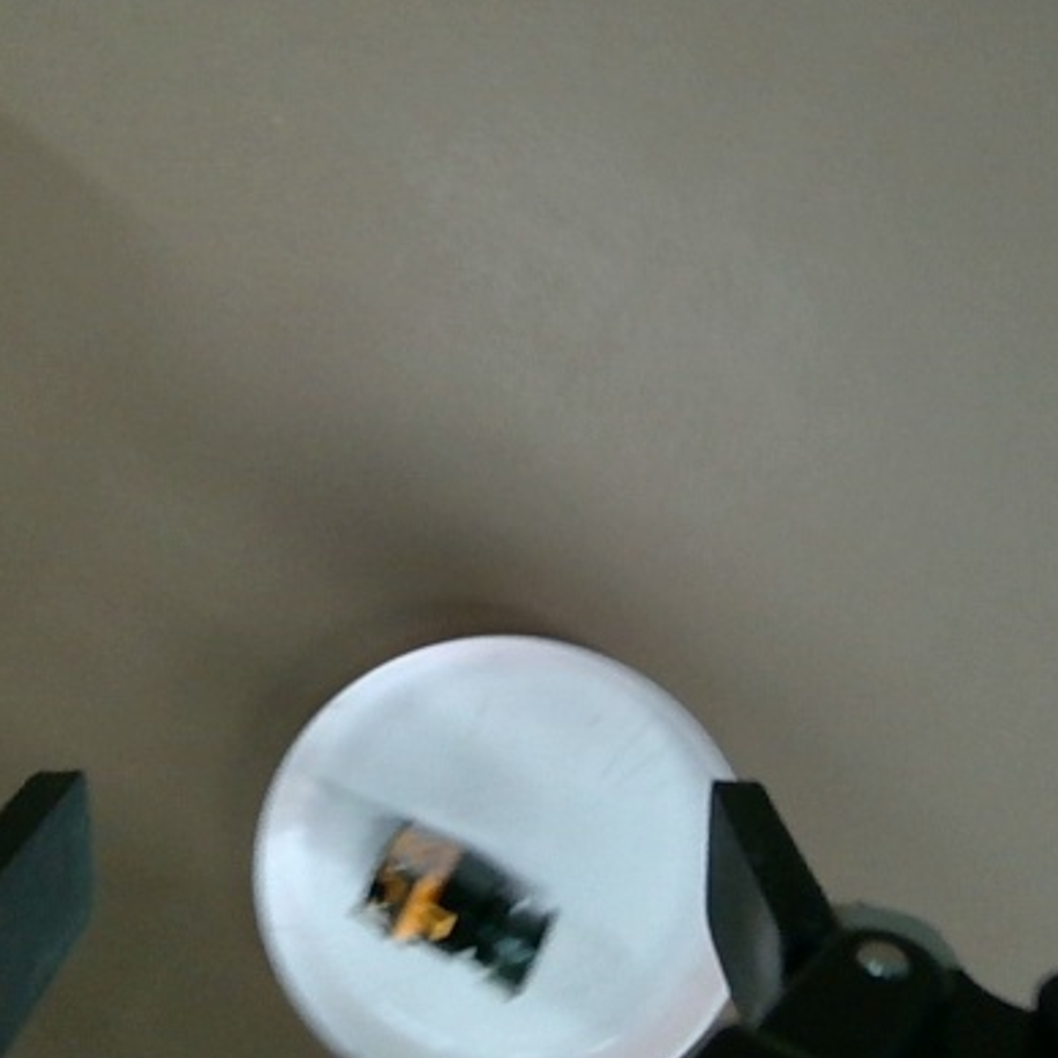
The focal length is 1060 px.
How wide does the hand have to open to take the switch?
1.4 in
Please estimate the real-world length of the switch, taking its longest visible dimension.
2.6 in
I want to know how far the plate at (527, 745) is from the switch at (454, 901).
2.4 in
